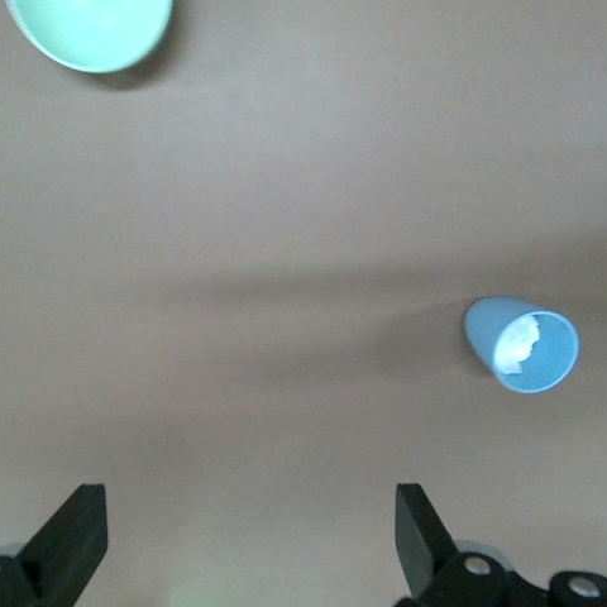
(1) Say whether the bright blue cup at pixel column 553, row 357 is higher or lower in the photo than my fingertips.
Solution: Higher
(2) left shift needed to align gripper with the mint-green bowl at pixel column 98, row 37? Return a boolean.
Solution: True
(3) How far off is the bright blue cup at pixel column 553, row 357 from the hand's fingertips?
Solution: Around 41.1 centimeters
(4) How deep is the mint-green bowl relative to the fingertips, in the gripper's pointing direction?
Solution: Around 29.6 centimeters
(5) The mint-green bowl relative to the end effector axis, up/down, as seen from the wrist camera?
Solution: Up: 28.1 centimeters
